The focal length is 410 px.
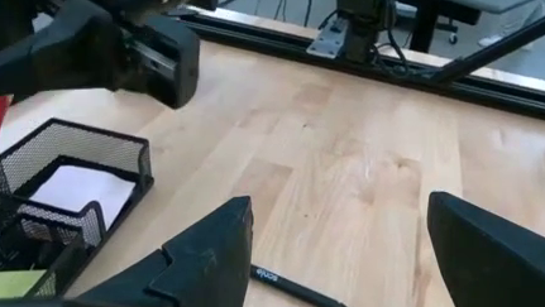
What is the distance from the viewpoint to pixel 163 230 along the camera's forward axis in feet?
1.223

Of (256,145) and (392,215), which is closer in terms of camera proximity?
(392,215)

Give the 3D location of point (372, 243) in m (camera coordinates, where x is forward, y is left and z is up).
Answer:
(0.377, -0.093, -0.083)

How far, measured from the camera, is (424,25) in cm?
146.9

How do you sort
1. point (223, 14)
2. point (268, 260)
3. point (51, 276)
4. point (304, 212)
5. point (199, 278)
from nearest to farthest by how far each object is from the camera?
point (199, 278)
point (51, 276)
point (268, 260)
point (304, 212)
point (223, 14)

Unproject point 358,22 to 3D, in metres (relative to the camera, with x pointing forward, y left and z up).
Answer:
(0.648, -0.140, 0.213)

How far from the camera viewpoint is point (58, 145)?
1.380 ft

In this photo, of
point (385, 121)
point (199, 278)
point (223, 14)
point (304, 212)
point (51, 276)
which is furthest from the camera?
point (223, 14)

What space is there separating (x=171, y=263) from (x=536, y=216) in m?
0.468

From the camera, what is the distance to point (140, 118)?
20.38 inches

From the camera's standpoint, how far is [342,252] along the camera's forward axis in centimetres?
36.6

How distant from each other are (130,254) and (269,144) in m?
0.205

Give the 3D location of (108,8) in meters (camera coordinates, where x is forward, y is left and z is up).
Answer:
(0.243, 0.096, 0.085)

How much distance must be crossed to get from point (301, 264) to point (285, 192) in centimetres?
9.2

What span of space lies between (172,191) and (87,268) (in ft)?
0.350

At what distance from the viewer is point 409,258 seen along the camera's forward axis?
0.366m

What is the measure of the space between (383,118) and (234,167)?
239mm

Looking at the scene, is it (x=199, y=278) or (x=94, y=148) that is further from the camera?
(x=94, y=148)

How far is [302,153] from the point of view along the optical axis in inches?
18.98

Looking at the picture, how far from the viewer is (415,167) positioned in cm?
47.9

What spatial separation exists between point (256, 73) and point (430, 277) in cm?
41.1

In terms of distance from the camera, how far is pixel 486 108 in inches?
24.35

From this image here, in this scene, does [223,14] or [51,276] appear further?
[223,14]
